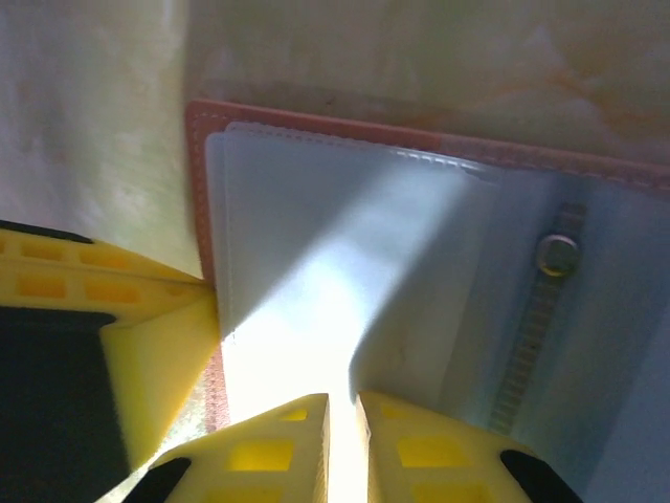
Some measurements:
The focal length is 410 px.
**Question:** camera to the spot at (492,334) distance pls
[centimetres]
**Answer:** Approx. 7.6 centimetres

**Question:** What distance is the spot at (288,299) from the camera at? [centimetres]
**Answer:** Approx. 9.5 centimetres

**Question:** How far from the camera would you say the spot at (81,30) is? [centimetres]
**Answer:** Approx. 11.0 centimetres

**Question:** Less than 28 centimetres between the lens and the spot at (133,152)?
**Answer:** Yes

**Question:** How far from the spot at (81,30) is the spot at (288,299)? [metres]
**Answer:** Approx. 0.094 metres

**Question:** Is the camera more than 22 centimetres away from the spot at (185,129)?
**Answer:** No

